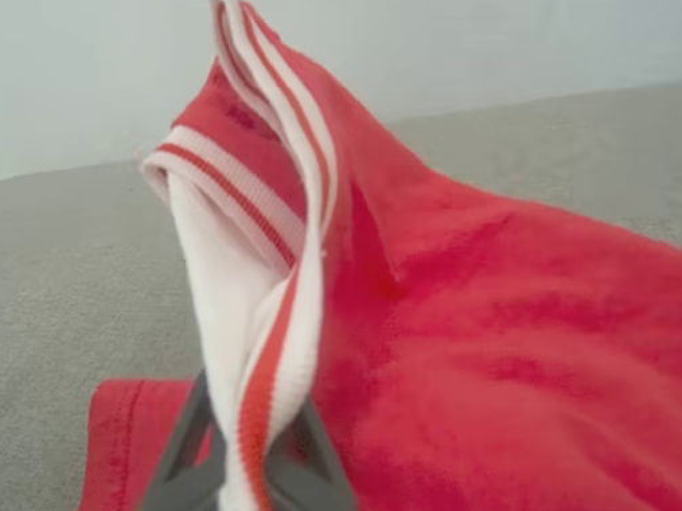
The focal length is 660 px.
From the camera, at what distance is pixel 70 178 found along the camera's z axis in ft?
1.620

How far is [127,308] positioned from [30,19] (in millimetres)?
460

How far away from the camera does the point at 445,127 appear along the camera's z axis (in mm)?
378

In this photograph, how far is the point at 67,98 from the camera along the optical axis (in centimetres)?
68.0

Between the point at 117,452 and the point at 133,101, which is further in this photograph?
the point at 133,101

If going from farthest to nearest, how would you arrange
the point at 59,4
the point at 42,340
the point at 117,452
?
the point at 59,4 → the point at 42,340 → the point at 117,452

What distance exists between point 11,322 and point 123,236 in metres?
0.079

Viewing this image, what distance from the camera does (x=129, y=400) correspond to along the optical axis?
0.740ft

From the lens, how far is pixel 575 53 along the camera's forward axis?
507 mm

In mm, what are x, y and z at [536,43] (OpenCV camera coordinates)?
(140, -153, 512)

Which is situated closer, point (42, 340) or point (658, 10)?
point (42, 340)

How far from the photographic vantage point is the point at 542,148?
0.325 m

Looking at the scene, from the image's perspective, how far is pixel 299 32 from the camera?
1.844ft

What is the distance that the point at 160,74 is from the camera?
62.8cm

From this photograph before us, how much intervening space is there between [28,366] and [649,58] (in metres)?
0.452

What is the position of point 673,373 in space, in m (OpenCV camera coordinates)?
(0.090, 0.032, 0.187)

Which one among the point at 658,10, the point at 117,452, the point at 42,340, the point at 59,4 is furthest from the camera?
the point at 59,4

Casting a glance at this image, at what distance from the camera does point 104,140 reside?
698mm

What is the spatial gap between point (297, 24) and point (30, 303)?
332 millimetres

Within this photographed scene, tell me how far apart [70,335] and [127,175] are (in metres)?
0.182

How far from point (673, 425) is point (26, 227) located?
0.405 meters

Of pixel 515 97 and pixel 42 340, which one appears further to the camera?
pixel 515 97

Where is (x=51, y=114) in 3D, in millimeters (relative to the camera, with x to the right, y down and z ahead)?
(-312, -152, 699)
